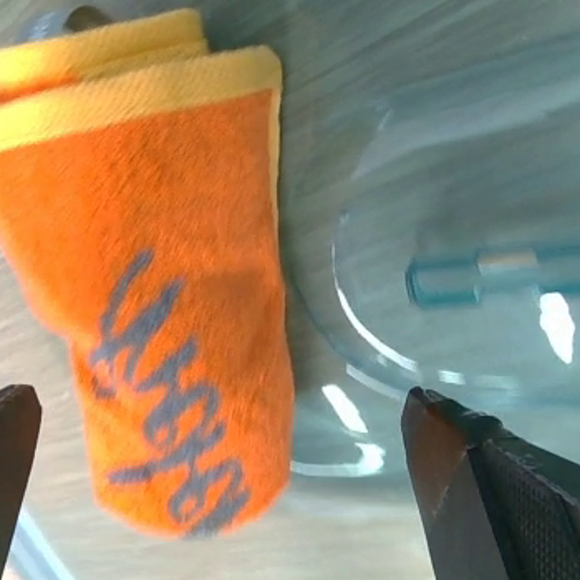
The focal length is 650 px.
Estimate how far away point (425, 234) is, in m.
0.187
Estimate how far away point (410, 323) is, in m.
0.202
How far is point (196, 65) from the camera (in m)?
0.147
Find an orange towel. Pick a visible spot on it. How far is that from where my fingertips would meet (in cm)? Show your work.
Where the fingertips would meet: at (217, 394), depth ~ 14.9 cm
Orange towel: at (118, 146), depth ~ 14.7 cm
Forward = object depth - fingertip depth = 14.7 - 14.9 = -0.2 cm
Right of the fingertips ~ -2.2 cm
Down from the fingertips ~ -5.6 cm
Straight-line distance = sqrt(forward**2 + right**2 + down**2) = sqrt((-0.2)**2 + (-2.2)**2 + (-5.6)**2) = 6.0 cm
